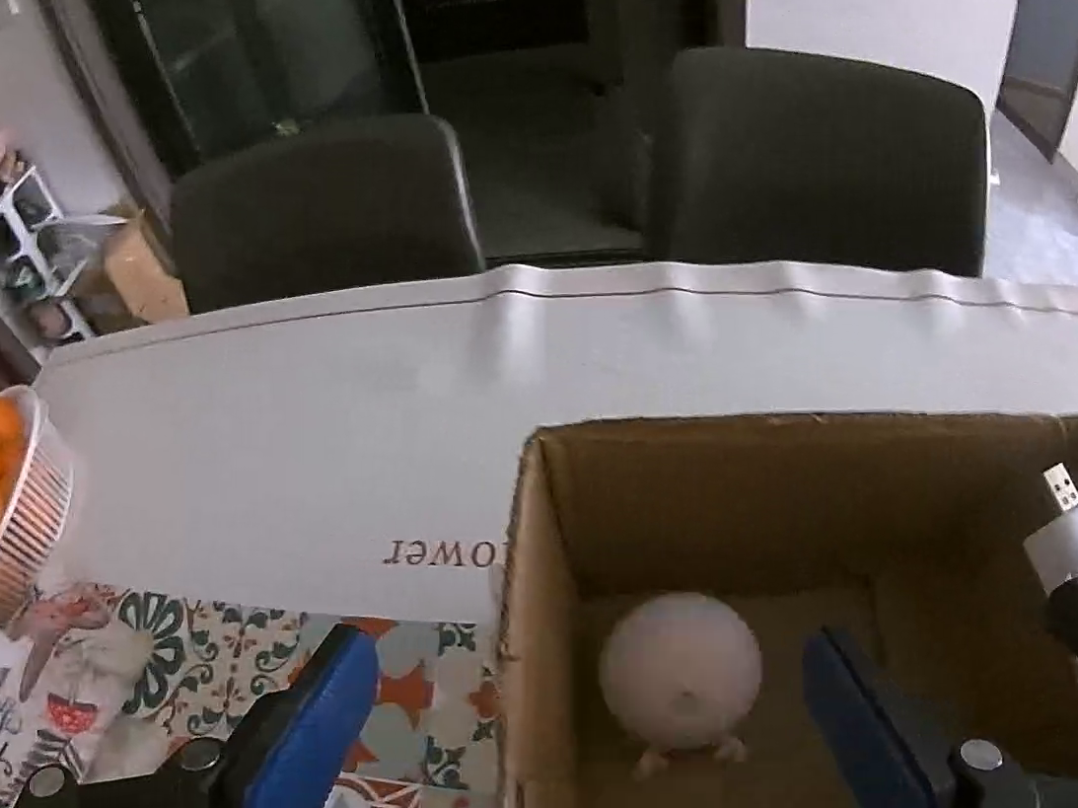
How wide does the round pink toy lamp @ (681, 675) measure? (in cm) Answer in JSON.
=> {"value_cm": 7.4}
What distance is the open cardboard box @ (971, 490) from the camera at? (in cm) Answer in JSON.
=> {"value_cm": 22.5}
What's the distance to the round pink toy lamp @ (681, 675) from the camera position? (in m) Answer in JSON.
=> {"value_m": 0.250}
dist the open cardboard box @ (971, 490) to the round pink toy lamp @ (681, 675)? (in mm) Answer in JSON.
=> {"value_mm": 151}
